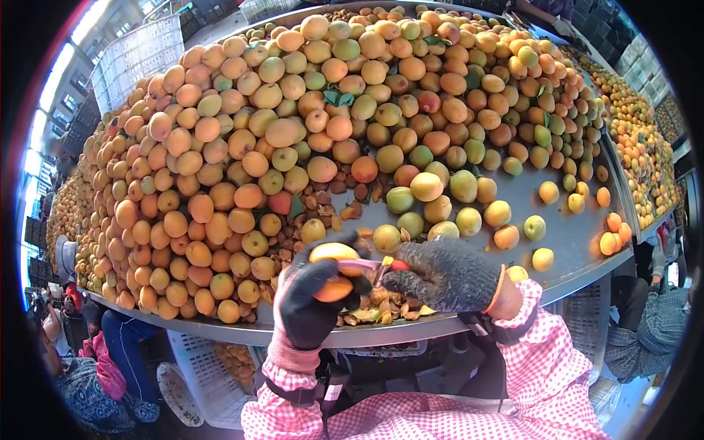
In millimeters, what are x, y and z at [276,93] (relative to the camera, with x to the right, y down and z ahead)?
(-140, -228, 316)

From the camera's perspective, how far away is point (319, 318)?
8.54 inches

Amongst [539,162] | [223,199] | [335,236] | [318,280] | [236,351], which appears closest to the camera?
[318,280]

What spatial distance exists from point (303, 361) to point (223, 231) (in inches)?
9.77

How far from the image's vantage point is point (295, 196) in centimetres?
37.4

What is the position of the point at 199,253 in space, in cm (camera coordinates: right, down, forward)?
(-26.3, 4.3, 30.4)

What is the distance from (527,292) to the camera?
19.1cm

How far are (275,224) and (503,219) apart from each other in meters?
0.379

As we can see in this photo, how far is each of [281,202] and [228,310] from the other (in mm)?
210

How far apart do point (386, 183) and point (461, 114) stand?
194 mm

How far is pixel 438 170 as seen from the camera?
1.135 ft

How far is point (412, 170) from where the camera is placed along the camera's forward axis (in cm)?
35.8

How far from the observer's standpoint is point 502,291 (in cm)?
18.6

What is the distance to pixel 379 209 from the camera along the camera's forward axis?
38.9 centimetres

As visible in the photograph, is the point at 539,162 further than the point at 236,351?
No

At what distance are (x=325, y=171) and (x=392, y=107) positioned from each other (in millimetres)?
161

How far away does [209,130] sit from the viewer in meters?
0.274

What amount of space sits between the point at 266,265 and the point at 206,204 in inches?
5.67

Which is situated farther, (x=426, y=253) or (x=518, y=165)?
(x=518, y=165)

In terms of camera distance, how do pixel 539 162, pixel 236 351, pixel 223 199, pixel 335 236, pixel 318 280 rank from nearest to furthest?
pixel 318 280 → pixel 335 236 → pixel 223 199 → pixel 539 162 → pixel 236 351

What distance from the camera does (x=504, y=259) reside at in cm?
34.4

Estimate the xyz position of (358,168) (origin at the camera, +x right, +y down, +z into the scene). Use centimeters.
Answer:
(-0.1, -9.7, 36.7)

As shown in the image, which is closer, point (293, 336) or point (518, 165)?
point (293, 336)
